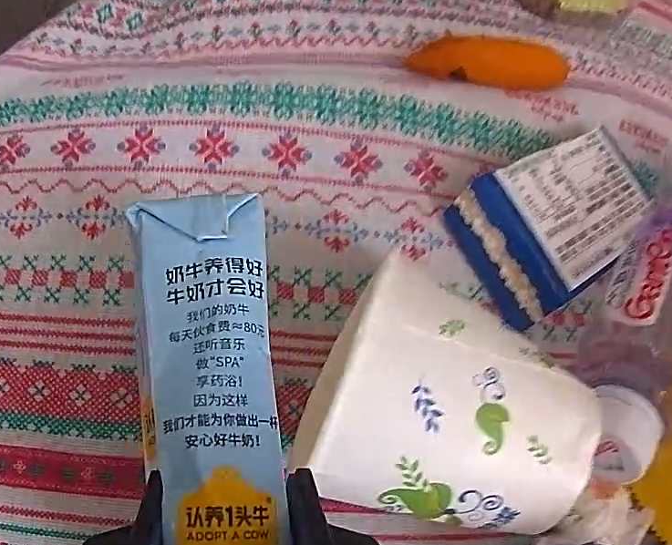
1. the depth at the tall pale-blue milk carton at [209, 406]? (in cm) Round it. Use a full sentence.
The tall pale-blue milk carton at [209, 406] has a depth from the camera of 11 cm.
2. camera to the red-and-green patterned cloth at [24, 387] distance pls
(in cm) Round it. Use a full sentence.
In this image, the depth of the red-and-green patterned cloth at [24, 387] is roughly 17 cm.
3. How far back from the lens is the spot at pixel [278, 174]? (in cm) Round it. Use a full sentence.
As far as I can tell, the spot at pixel [278, 174] is 22 cm from the camera.
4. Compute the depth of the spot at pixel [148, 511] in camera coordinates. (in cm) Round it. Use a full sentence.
In this image, the depth of the spot at pixel [148, 511] is roughly 9 cm.
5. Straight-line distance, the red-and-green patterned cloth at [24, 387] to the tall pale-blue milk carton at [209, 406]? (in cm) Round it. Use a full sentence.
Measured in 3D, the distance from the red-and-green patterned cloth at [24, 387] to the tall pale-blue milk carton at [209, 406] is 10 cm.
